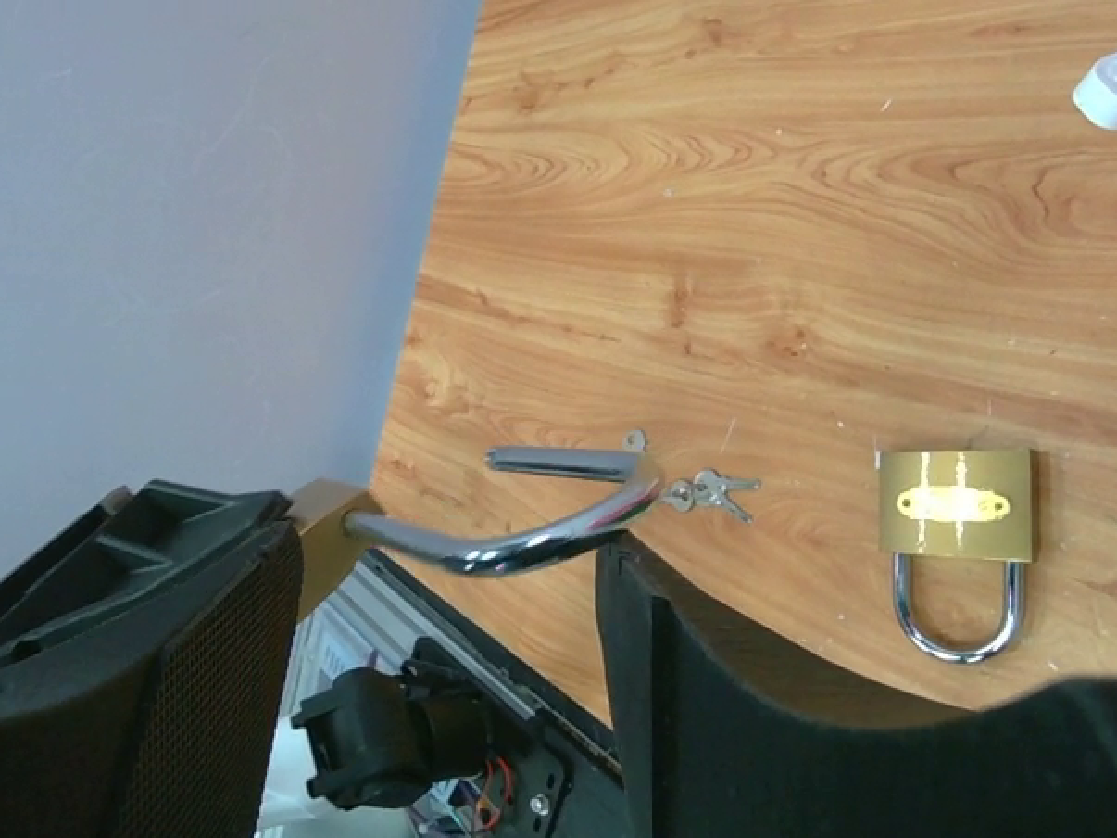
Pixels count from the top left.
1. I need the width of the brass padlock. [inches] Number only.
2.4
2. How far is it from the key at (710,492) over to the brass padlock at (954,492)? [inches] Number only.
5.7
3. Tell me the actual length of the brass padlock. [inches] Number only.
3.9
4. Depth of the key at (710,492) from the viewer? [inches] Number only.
19.2
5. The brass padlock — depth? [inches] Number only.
14.5
